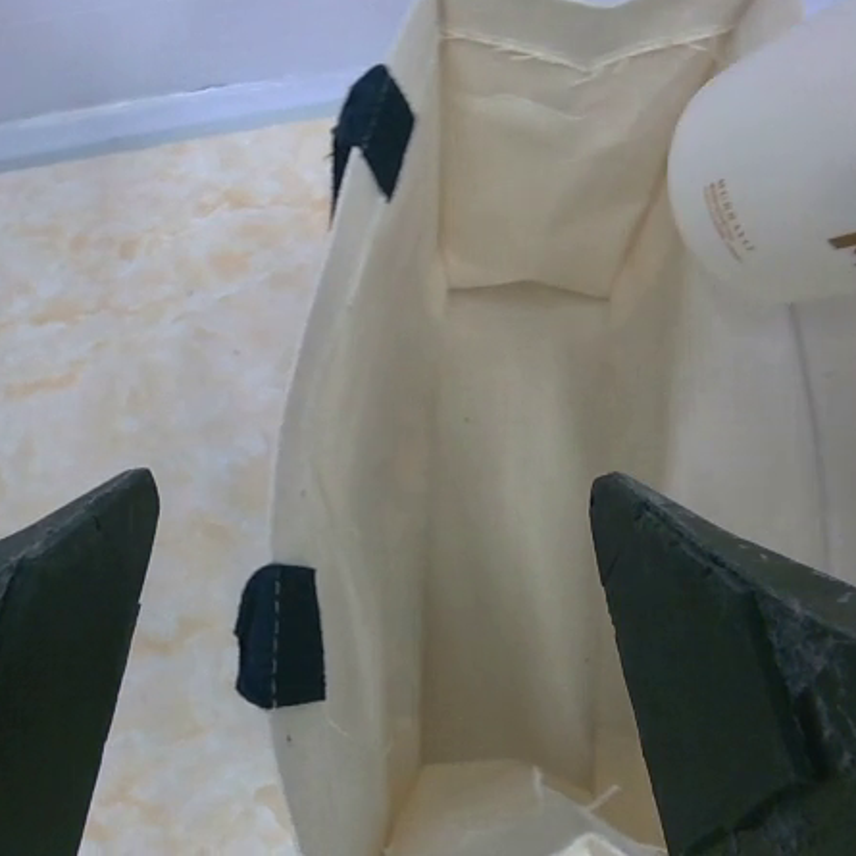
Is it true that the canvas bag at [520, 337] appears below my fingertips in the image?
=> no
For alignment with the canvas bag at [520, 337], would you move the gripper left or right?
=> right
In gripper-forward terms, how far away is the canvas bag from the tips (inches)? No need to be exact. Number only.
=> 11
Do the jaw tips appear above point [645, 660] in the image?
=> yes
